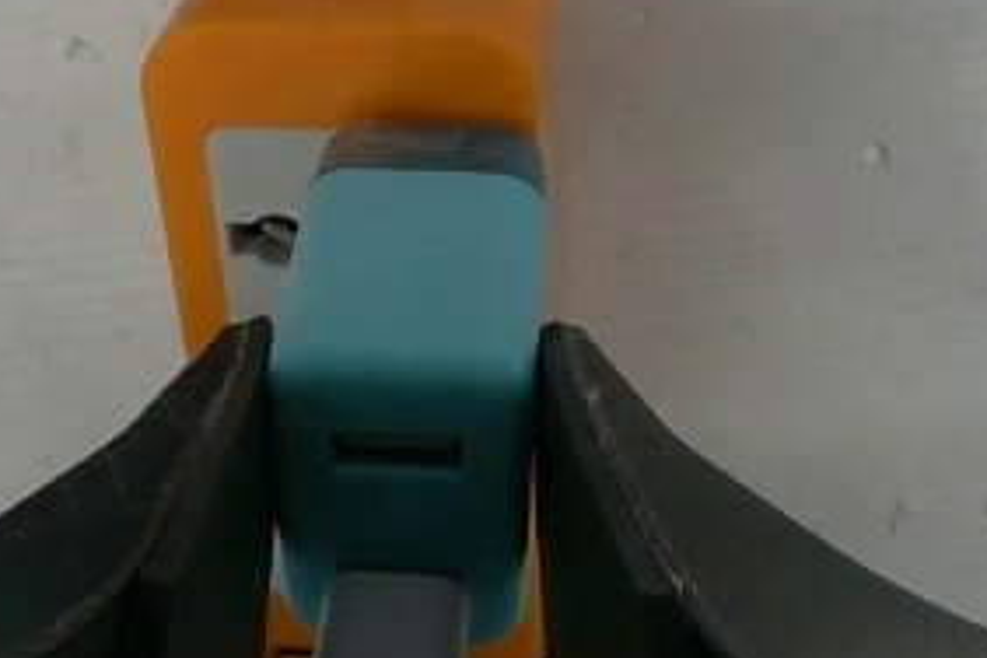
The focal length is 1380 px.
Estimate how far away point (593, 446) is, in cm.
11.1
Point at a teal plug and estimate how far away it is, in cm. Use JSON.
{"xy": [404, 351], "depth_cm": 13.4}
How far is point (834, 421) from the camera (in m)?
0.229
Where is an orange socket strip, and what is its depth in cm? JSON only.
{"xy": [278, 43], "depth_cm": 15.9}
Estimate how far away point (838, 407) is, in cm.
22.8
